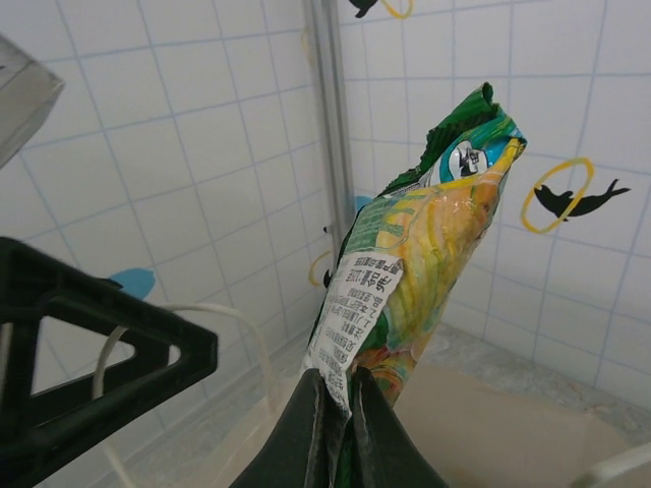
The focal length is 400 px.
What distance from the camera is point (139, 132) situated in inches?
17.53

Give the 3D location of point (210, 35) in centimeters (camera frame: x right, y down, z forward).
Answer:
(-14.3, -25.1, 47.2)

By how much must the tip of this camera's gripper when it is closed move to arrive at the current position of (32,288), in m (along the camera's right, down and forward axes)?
(-0.078, -0.024, 0.006)

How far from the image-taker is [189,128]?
0.486 metres

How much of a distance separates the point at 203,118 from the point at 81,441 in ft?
1.475

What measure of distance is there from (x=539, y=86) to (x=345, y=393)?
1.510 ft

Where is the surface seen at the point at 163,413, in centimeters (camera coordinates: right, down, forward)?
(-23.8, 24.2, 56.6)

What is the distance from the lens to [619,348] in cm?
48.2

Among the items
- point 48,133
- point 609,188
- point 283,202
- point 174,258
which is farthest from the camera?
point 283,202

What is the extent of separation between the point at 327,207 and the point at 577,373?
0.448 meters

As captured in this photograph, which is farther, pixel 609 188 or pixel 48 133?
pixel 609 188

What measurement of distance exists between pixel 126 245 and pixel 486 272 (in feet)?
1.572

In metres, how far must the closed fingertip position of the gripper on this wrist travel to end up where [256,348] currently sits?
0.601

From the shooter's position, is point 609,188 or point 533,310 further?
point 533,310

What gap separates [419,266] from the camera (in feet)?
0.264

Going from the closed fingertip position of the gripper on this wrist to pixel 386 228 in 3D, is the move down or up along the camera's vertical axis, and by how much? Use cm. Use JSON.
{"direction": "up", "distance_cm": 3.8}

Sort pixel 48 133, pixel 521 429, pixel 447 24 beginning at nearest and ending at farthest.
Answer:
pixel 521 429, pixel 48 133, pixel 447 24

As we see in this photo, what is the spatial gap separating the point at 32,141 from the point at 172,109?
0.146 m

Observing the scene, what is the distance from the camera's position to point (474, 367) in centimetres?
55.7

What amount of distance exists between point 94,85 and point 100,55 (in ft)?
0.101

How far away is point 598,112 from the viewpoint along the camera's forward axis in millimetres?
399

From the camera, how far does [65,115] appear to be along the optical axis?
0.391m

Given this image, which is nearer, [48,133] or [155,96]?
[48,133]

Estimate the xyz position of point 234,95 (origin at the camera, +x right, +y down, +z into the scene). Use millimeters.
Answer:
(-123, -194, 515)

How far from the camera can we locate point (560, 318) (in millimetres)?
520

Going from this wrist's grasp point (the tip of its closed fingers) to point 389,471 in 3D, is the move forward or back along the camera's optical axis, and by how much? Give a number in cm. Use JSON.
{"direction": "back", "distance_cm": 4.1}

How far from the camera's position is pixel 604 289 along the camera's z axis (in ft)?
1.529
